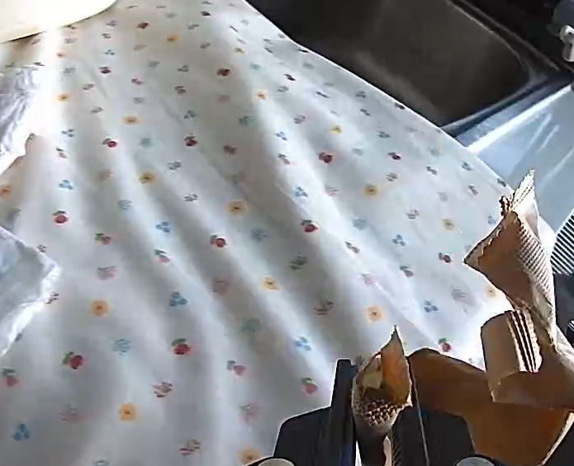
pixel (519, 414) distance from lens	12.0 centimetres
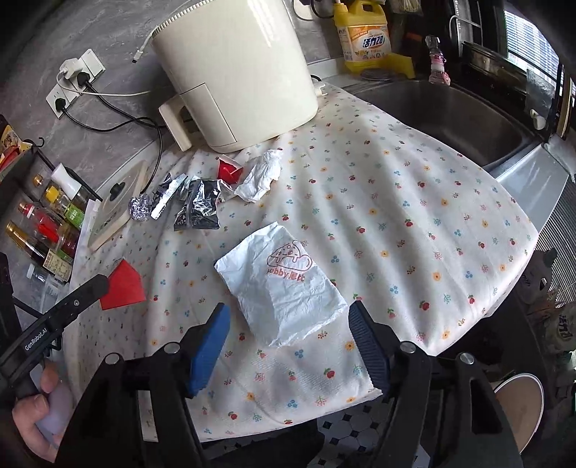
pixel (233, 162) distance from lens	29.5 centimetres
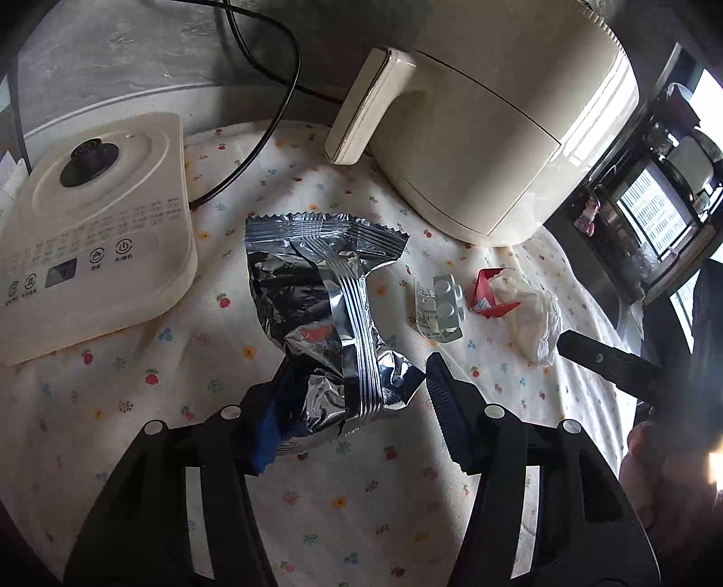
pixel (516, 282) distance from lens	23.9 centimetres
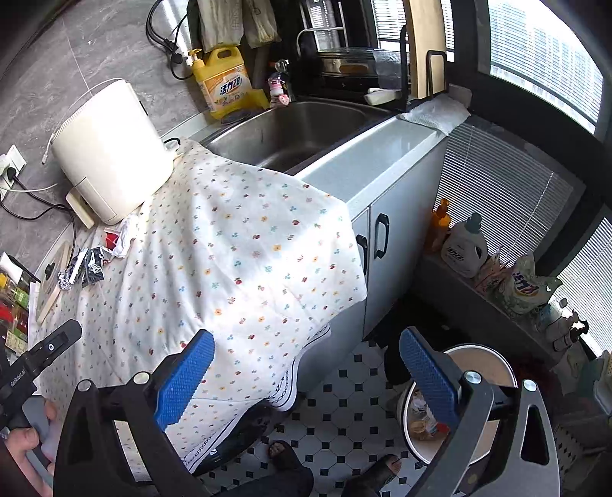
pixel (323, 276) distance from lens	29.2 centimetres
